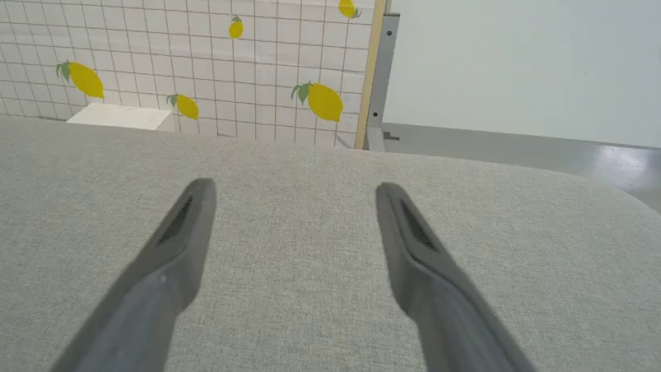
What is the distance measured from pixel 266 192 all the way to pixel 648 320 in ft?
0.973

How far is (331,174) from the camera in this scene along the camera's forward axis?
398mm

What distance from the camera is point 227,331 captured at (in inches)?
9.53

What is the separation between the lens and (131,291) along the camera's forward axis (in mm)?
72

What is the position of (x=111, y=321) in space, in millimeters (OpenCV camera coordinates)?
(-37, 23, 66)

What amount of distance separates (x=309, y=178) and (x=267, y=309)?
15.7 centimetres

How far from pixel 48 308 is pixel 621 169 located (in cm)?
137.4

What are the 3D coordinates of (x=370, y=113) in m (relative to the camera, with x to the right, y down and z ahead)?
(0.105, -0.193, 1.075)

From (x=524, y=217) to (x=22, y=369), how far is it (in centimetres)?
39.3

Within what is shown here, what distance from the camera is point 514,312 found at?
0.288 metres

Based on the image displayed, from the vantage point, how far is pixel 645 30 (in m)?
0.957

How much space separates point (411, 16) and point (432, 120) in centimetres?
28.6

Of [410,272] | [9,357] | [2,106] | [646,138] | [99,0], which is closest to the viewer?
[410,272]

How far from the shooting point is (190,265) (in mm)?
86

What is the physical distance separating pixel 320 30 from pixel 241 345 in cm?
71.2

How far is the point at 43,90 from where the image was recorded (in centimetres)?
92.2

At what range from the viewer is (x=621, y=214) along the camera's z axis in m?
0.425

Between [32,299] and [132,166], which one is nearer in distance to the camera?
[32,299]

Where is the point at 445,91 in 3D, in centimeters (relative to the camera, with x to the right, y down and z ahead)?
(29.4, -24.3, 106.4)

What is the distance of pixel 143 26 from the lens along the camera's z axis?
32.39 inches

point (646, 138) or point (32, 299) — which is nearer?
point (32, 299)

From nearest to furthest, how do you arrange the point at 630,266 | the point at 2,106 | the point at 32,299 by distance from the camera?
1. the point at 32,299
2. the point at 630,266
3. the point at 2,106

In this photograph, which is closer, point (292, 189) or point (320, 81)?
point (292, 189)
